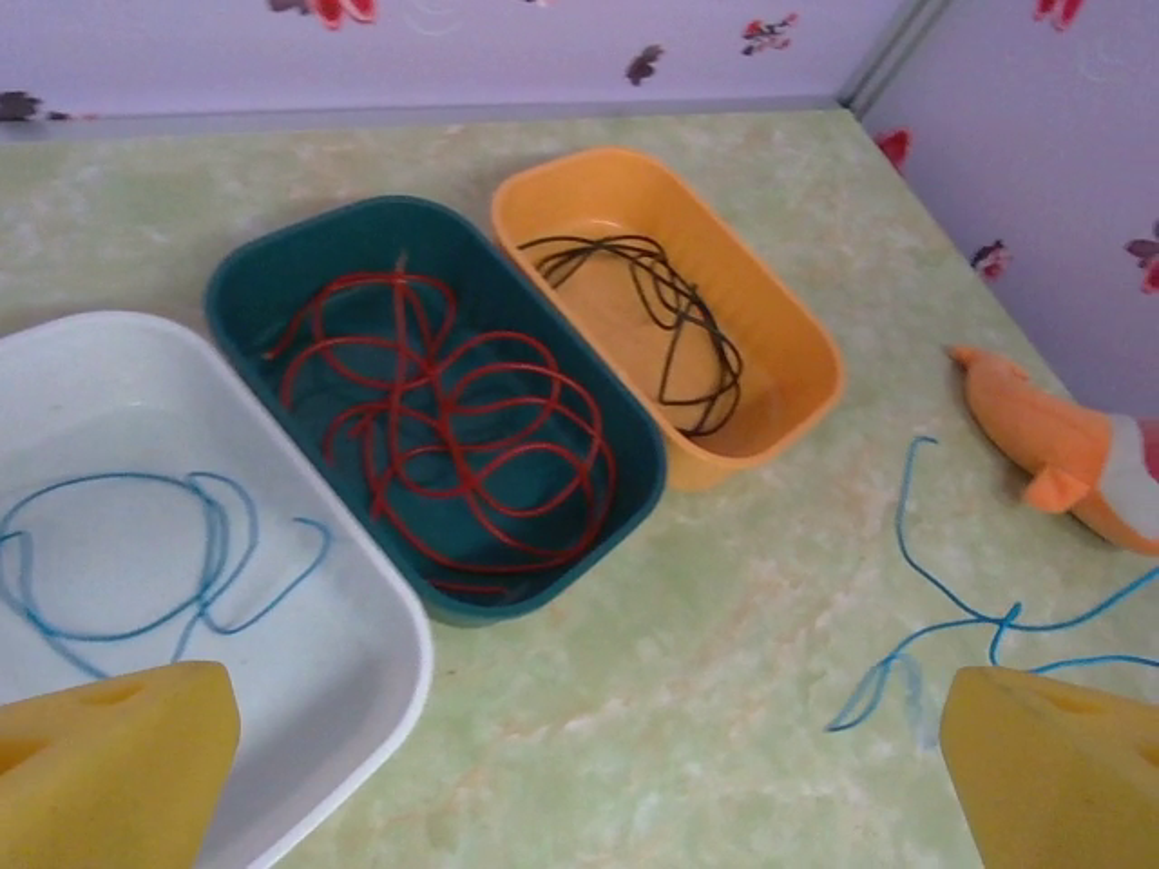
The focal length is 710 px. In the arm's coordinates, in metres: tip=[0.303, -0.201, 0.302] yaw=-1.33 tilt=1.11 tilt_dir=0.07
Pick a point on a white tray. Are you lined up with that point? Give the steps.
White tray: at (111, 390)
Going straight down, the gripper lands at: (390, 814)
Offset right in the picture ≈ -0.169 m
Offset up in the picture ≈ 0.179 m
Picture right, in the arm's axes = (cos(yaw), sin(yaw)) = (cos(-1.33), sin(-1.33)) = (0.238, -0.971)
Picture up, in the arm's axes = (-sin(yaw), cos(yaw)) = (0.971, 0.238)
Move = offset right × picture right + offset up × picture up = -0.169 × (0.238, -0.971) + 0.179 × (0.971, 0.238) = (0.134, 0.207) m
New position = tip + move = (0.303, -0.201) + (0.134, 0.207) = (0.437, 0.006) m
Distance to move = √(0.134² + 0.207²) = 0.247 m
Lined up (within 0.02 m)? 0.247 ≥ 0.02, so no
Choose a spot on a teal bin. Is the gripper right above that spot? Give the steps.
Teal bin: at (272, 276)
Going straight down, the gripper lands at: (390, 814)
Offset right in the picture ≈ -0.109 m
Offset up in the picture ≈ 0.256 m
Picture right, in the arm's axes = (cos(yaw), sin(yaw)) = (cos(-1.33), sin(-1.33)) = (0.238, -0.971)
Picture up, in the arm's axes = (-sin(yaw), cos(yaw)) = (0.971, 0.238)
Move = offset right × picture right + offset up × picture up = -0.109 × (0.238, -0.971) + 0.256 × (0.971, 0.238) = (0.223, 0.167) m
New position = tip + move = (0.303, -0.201) + (0.223, 0.167) = (0.526, -0.034) m
Distance to move = √(0.223² + 0.167²) = 0.279 m
Lined up (within 0.02 m)? 0.279 ≥ 0.02, so no
